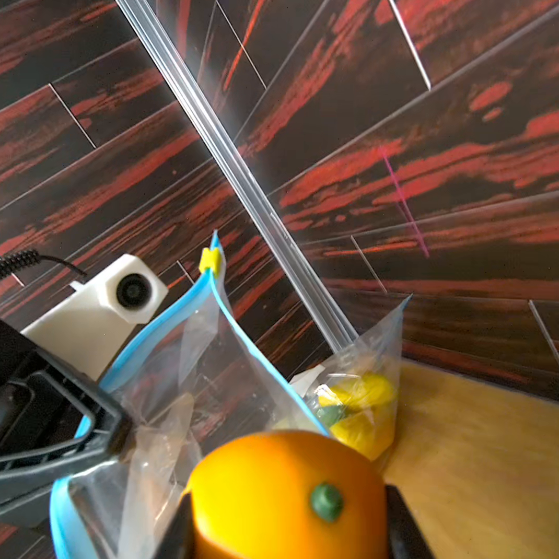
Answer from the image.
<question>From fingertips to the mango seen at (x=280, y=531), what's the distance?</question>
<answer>Approximately 24 mm.</answer>
